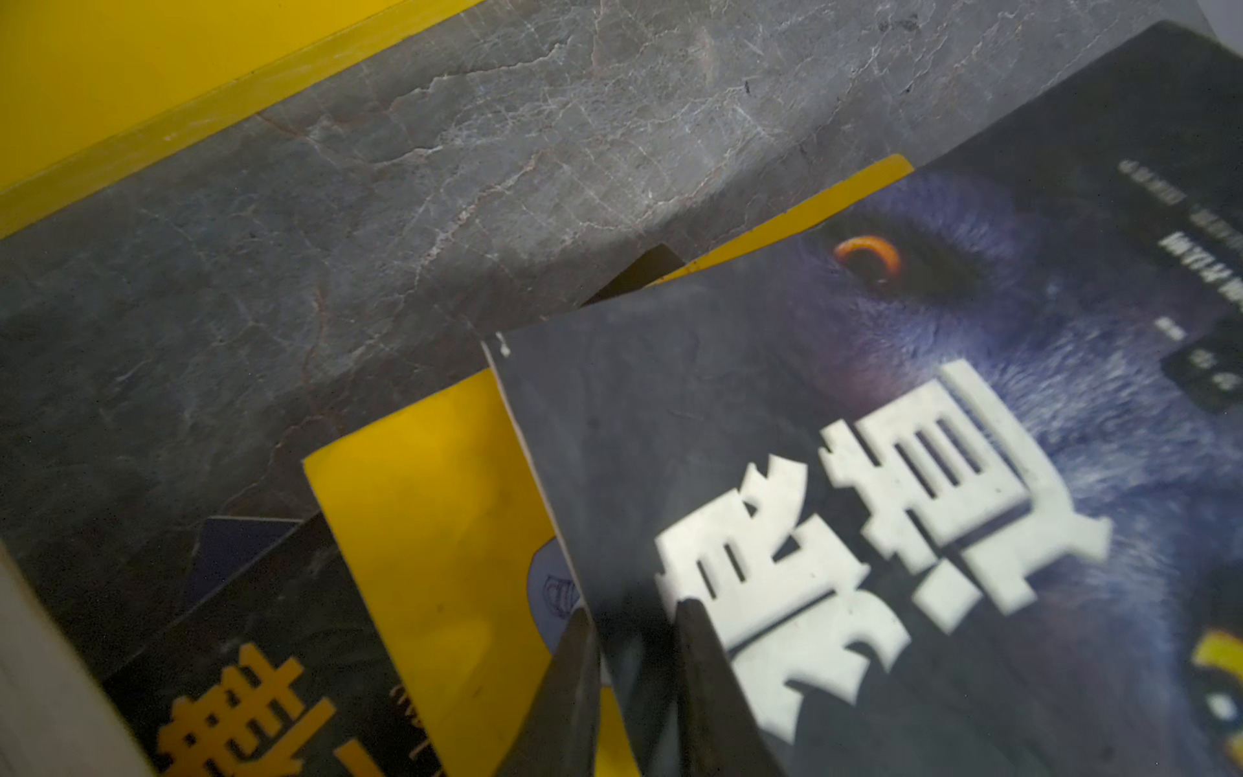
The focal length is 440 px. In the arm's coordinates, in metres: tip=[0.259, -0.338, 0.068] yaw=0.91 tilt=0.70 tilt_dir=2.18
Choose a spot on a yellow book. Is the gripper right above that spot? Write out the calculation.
Yellow book: at (425, 487)
Where the gripper would land: (626, 635)
Offset right in the image ≈ -0.045 m
Offset up in the image ≈ 0.030 m
Image right, in the arm's axes = (cos(yaw), sin(yaw)) = (cos(0.91), sin(0.91)) = (0.614, 0.790)
Image up, in the arm's axes = (-sin(yaw), cos(yaw)) = (-0.790, 0.614)
Move = offset right × image right + offset up × image up = -0.045 × (0.614, 0.790) + 0.030 × (-0.790, 0.614) = (-0.051, -0.017) m
New position = tip + move = (0.259, -0.338) + (-0.051, -0.017) = (0.208, -0.355) m
Distance to move = √((-0.051)² + (-0.017)²) = 0.054 m
Lined up (within 0.02 m)? 0.054 ≥ 0.02, so no
